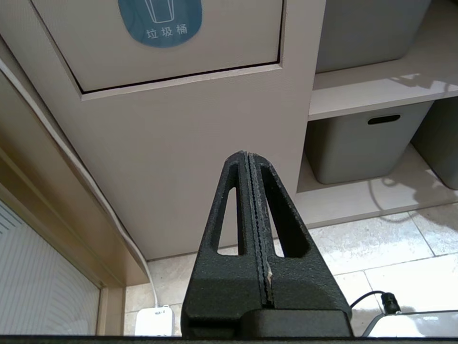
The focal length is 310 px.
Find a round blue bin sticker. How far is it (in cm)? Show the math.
Position in the image: (161, 20)
Edges: (124, 23), (201, 23)
Apparent span = 201 − 124 = 77 px
Real span ≈ 9.9 cm
Distance from the camera = focal length × real span ÷ apparent span = 310 × 9.9 ÷ 77 = 39.9 cm
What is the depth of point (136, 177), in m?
0.620
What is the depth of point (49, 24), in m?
0.384
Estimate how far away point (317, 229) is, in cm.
95.3
